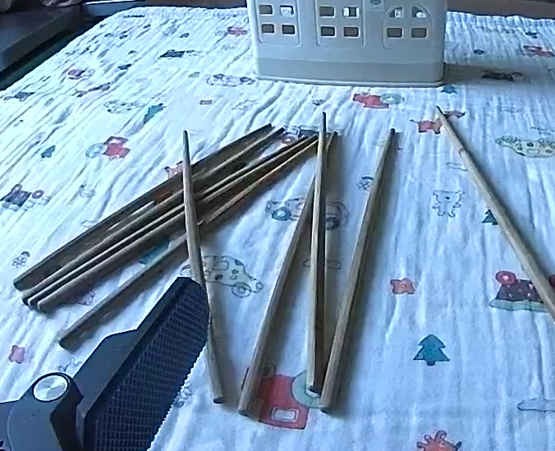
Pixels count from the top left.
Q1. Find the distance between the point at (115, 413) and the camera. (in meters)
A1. The depth is 0.081 meters.

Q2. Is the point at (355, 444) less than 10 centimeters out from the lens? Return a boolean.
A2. False

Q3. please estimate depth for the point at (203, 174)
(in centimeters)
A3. About 37.3 centimeters from the camera.

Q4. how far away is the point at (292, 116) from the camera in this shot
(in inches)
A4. I'd say 16.5 inches.

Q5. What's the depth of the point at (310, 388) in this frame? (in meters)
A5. It's about 0.225 meters away.

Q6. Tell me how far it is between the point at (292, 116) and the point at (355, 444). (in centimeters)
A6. Approximately 28.6 centimeters.

